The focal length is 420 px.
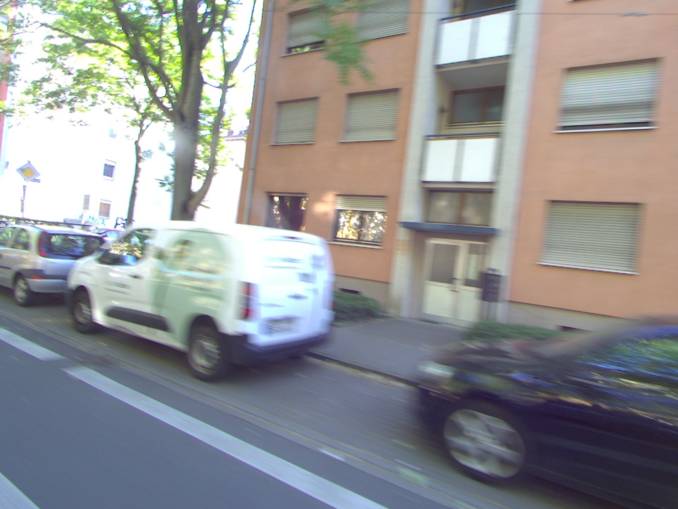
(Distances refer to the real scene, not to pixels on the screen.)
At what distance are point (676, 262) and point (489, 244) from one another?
3.63m

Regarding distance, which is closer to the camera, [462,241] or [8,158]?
[462,241]

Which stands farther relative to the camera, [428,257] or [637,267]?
[428,257]

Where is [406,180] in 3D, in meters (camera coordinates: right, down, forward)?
(1.78, -1.87, 10.93)

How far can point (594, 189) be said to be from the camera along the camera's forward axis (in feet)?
28.5

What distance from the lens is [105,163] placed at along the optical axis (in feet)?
103

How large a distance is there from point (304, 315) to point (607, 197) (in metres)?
7.12

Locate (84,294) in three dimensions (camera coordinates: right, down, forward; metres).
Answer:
(-3.80, 0.58, 6.46)

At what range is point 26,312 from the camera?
7.45 meters

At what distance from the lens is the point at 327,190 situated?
12.6 meters

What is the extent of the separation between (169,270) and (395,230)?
23.0 ft

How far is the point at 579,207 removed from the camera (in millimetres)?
8993

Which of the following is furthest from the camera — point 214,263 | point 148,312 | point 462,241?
point 462,241

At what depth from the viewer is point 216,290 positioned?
4.81 metres

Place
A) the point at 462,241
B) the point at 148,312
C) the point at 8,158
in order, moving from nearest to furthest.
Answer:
the point at 148,312 → the point at 462,241 → the point at 8,158

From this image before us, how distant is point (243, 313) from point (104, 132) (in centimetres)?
3216

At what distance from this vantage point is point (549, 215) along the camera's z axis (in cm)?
929

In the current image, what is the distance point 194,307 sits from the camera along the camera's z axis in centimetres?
495

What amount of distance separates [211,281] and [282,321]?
0.93 metres

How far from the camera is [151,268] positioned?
5.54 meters

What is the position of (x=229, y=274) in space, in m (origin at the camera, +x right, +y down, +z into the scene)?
(-1.24, 0.22, 4.81)

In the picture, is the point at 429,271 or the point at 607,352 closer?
the point at 607,352

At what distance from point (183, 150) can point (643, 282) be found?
12.0 metres
